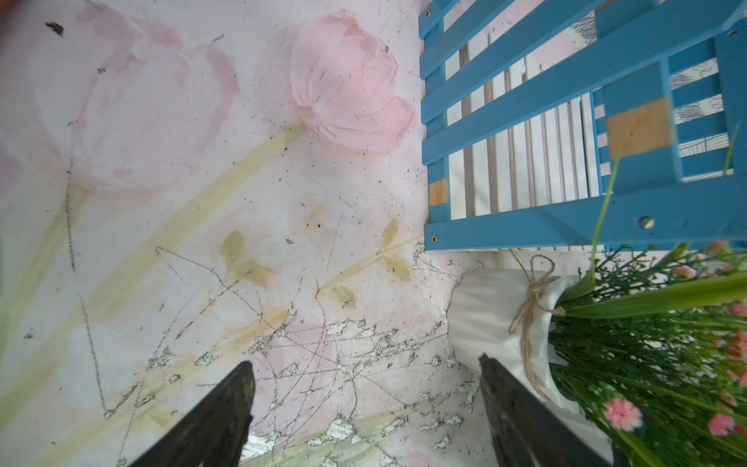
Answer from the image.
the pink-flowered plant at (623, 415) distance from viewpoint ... 10 centimeters
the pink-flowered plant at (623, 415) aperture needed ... 1 centimeter
